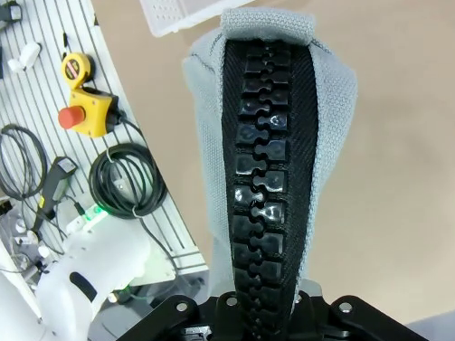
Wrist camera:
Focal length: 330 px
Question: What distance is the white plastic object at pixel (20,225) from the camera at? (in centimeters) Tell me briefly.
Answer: 71.4 centimetres from the camera.

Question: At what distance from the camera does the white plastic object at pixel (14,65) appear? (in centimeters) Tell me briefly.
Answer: Roughly 51.0 centimetres from the viewpoint.

